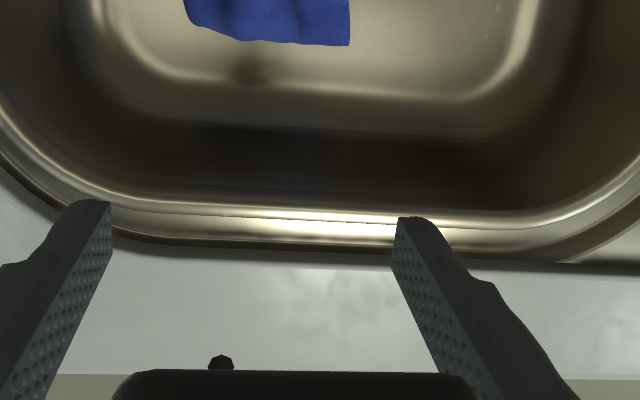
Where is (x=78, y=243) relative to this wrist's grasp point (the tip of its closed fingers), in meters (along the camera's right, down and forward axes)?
(-0.038, 0.000, -0.034)

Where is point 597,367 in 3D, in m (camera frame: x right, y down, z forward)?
(0.173, 0.105, 0.359)

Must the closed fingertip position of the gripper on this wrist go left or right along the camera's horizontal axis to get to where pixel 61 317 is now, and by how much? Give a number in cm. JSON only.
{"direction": "left", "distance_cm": 3.4}

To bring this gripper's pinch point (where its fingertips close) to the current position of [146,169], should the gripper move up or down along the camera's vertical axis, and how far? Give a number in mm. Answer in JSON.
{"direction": "up", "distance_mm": 28}

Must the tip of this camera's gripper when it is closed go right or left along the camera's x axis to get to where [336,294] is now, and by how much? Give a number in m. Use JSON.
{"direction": "right", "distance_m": 0.027}

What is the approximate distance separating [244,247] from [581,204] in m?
0.20

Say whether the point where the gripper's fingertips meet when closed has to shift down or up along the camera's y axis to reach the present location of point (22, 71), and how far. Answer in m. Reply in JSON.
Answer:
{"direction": "up", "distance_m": 0.079}

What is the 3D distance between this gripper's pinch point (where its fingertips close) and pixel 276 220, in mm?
154

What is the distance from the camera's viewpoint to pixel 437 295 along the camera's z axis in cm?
13.4

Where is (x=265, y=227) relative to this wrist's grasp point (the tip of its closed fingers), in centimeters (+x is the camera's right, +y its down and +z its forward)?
(-1.2, 0.5, 15.4)

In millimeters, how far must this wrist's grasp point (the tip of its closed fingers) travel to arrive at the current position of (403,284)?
44

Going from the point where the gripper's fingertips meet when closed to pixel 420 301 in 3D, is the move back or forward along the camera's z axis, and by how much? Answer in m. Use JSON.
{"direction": "back", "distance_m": 0.022}

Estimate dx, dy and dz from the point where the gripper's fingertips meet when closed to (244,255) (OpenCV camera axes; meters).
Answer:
(-0.022, 0.020, 0.142)

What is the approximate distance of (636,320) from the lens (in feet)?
1.14

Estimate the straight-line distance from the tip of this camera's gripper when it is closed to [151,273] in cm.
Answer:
15.2

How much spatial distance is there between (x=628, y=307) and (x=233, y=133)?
10.85 inches

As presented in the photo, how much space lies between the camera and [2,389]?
0.09 meters

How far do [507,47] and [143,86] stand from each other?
27.0 cm

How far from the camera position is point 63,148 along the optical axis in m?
0.30

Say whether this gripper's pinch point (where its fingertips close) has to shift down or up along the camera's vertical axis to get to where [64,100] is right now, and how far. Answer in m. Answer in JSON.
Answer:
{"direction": "up", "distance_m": 0.068}
